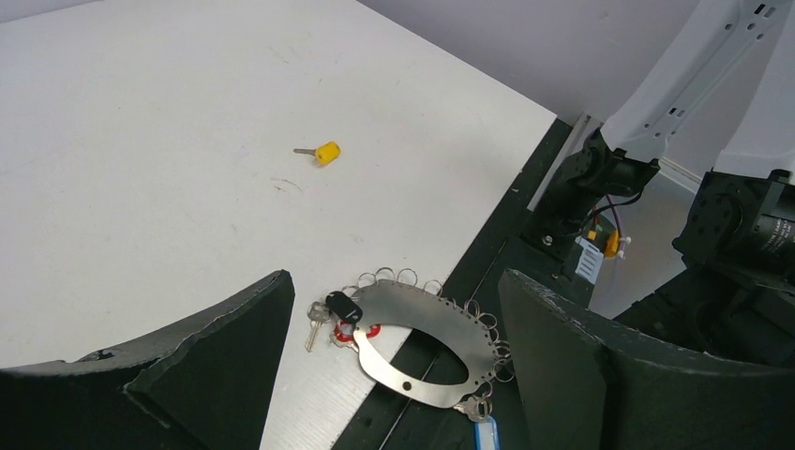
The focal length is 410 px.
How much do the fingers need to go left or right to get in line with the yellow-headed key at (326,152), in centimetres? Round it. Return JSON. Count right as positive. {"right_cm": -10}
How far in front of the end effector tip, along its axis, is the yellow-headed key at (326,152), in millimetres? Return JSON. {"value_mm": 344}
